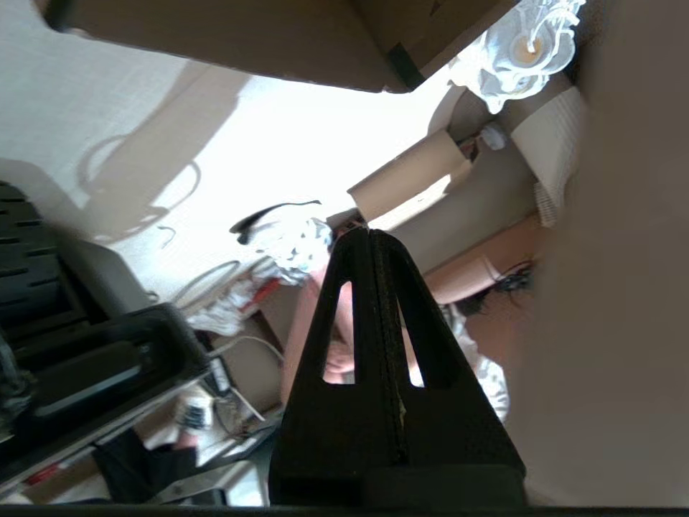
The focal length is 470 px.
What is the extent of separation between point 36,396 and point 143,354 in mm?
88

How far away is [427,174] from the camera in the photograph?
41.74 inches

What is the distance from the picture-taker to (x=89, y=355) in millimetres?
331

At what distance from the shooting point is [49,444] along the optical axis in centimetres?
30.5

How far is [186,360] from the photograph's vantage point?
39.9 cm

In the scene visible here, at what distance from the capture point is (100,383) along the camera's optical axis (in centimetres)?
32.6

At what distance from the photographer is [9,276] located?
328 mm

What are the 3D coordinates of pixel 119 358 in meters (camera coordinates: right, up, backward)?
(-0.170, -0.075, -0.344)

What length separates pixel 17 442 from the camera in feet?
0.971

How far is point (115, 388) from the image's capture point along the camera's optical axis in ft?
1.126

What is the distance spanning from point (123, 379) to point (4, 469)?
89 mm

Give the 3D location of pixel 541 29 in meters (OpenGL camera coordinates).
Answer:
(0.265, 0.310, -0.647)

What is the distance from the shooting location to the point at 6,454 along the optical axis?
29.0 centimetres

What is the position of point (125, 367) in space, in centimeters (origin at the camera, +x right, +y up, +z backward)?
(-16.6, -8.2, -34.4)
